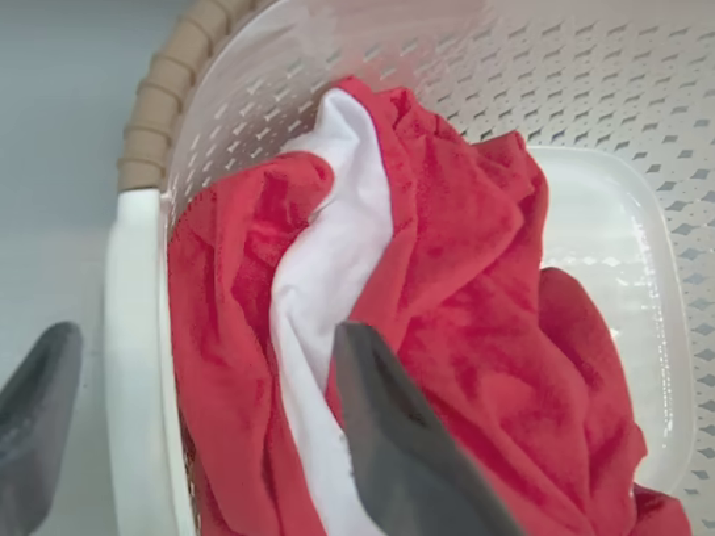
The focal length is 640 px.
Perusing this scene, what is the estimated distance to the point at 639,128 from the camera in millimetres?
293

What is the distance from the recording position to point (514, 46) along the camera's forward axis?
8.97 inches

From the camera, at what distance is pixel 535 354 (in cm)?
19.8

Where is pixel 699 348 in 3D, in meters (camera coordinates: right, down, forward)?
(0.150, 0.037, 0.323)

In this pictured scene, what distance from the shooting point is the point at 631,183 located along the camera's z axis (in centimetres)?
32.0

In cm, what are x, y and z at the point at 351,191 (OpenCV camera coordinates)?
(-0.2, -2.1, 18.2)

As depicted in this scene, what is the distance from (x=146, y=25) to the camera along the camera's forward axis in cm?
26.8

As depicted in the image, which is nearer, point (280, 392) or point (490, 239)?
point (280, 392)

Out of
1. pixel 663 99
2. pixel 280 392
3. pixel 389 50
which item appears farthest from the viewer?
pixel 663 99

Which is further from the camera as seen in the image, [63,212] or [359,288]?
[63,212]

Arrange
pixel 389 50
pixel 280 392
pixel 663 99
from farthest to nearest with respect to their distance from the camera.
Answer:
1. pixel 663 99
2. pixel 389 50
3. pixel 280 392

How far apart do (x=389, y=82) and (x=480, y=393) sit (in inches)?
4.04

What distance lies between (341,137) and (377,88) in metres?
0.039

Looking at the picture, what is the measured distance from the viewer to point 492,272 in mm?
206

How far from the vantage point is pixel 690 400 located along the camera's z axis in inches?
12.78

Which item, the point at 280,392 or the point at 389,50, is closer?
the point at 280,392

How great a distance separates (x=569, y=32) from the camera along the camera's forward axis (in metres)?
0.228

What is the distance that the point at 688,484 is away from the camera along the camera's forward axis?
1.036 feet

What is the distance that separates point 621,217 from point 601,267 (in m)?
0.024

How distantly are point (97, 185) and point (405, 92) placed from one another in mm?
126

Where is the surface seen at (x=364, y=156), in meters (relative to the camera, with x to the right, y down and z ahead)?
(0.002, -0.031, 0.186)

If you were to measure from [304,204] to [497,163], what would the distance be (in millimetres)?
81

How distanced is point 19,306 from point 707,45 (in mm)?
262
